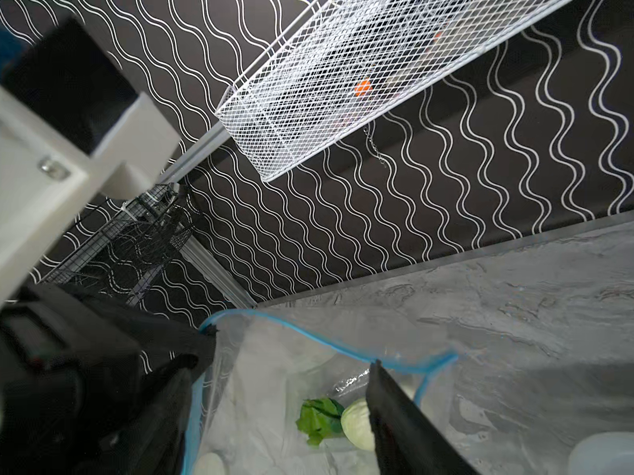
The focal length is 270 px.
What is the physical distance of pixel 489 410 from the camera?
0.333m

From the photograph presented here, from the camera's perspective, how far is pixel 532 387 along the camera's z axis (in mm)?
331

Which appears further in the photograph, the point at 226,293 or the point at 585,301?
the point at 226,293

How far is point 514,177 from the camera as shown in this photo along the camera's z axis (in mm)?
438

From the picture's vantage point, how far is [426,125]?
418 mm

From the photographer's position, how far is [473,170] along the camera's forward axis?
1.454ft

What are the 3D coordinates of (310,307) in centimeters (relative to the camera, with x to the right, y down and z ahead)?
(-2.0, 14.6, 60.1)

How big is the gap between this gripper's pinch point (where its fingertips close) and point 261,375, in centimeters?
51.2

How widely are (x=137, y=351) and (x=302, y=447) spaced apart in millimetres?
431

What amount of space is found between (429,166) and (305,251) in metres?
0.299

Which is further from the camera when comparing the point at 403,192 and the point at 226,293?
the point at 226,293

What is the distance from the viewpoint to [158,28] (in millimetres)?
392

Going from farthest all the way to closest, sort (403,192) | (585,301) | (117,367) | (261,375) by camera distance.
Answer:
(261,375)
(403,192)
(585,301)
(117,367)

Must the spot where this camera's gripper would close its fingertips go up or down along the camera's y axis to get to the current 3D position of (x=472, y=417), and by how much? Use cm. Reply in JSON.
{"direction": "down", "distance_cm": 14.3}

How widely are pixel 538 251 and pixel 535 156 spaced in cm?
12.6

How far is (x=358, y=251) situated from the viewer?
58.7cm

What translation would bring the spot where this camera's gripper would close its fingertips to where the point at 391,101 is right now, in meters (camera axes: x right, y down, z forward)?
(0.085, -0.173, 0.176)

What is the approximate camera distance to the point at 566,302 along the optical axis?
1.218 feet

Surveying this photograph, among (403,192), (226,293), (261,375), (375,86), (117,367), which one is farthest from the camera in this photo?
(226,293)

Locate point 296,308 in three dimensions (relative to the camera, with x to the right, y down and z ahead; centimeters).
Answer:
(-5.3, 15.5, 62.5)

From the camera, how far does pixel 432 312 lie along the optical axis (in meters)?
0.450

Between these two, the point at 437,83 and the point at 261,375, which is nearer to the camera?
the point at 437,83

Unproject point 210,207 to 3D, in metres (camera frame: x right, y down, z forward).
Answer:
(-0.257, -0.067, 0.601)

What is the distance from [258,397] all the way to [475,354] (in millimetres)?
372

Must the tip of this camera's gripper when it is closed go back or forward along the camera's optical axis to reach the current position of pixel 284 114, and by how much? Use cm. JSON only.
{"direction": "forward", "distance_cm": 19.9}

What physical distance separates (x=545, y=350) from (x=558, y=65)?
1.022ft

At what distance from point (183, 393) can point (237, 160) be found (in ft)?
1.606
